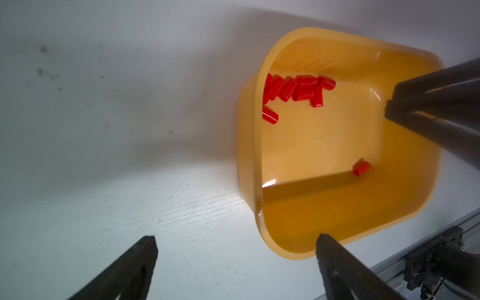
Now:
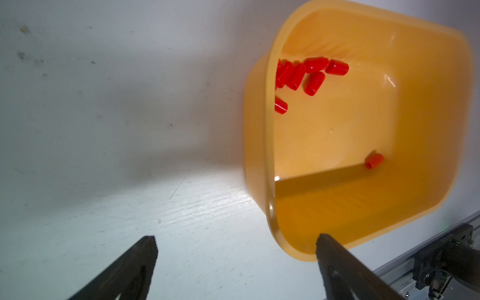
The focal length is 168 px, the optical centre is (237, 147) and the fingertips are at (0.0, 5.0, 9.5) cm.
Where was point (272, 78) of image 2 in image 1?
[261, 91]
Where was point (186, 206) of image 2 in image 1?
[185, 207]
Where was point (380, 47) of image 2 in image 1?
[363, 66]
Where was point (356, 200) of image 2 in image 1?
[343, 204]
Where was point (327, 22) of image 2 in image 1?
[311, 46]
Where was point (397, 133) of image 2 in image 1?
[383, 142]
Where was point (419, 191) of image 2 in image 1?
[403, 196]
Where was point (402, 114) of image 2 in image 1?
[387, 125]
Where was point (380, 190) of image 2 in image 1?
[366, 195]
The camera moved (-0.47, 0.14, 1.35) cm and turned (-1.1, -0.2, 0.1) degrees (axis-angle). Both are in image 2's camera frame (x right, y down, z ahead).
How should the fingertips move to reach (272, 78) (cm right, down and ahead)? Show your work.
Match in image 1: (261, 91)
Lens distortion: small, but non-square pixels can throw off triangulation
Estimated depth ≈ 9.2 cm
Right of the camera ≈ 1.9 cm
Down from the camera ≈ -3.6 cm
Offset = (right, down, depth) − fingertips = (1.9, -3.6, 9.2) − (0.0, 5.0, 9.5) = (1.9, -8.6, -0.3) cm
Between the fingers? no
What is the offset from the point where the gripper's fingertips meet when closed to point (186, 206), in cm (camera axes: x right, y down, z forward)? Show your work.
Match in image 1: (185, 207)
Lens distortion: small
Corrected for the turn = (185, 207) rotated by (1.1, 0.2, -0.1) degrees = (186, 203)
Parallax in y = 203 − 206 = -3 px, too small to triangulate
Estimated depth ≈ 15.1 cm
Right of the camera ≈ -4.6 cm
Down from the camera ≈ 5.0 cm
Offset = (right, down, depth) − fingertips = (-4.6, 5.0, 15.1) − (0.0, 5.0, 9.5) = (-4.6, 0.0, 5.6) cm
Between the fingers? no
